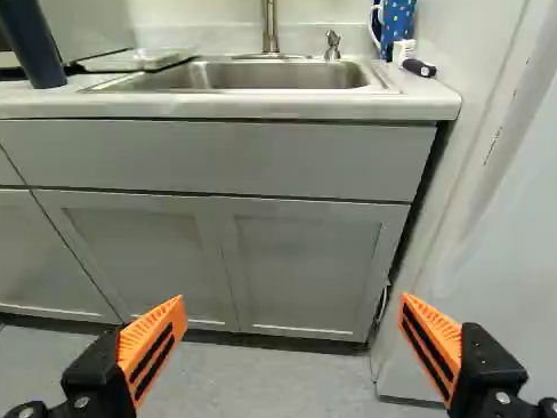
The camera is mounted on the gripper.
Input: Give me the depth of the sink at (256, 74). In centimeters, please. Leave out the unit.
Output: 89.8
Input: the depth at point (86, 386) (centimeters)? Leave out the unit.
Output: 9.7
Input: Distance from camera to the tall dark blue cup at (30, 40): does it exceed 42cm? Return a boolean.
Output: true
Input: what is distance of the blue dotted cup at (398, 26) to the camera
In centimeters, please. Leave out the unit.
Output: 77.1
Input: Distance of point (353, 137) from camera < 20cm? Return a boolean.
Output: false
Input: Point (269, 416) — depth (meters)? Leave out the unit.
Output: 0.727
